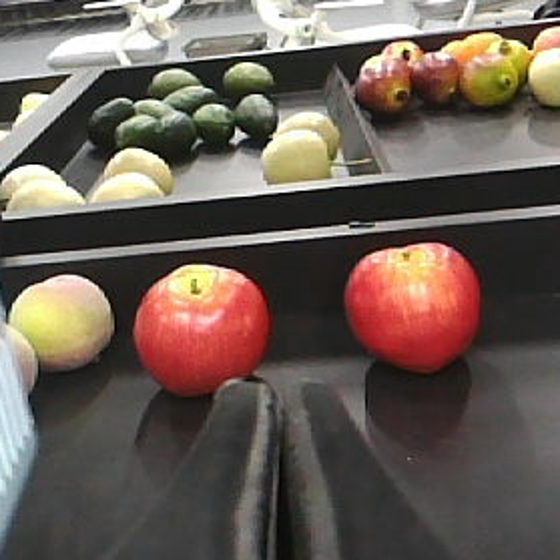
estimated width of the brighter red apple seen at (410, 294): 93 mm
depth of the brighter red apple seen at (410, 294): 681 mm
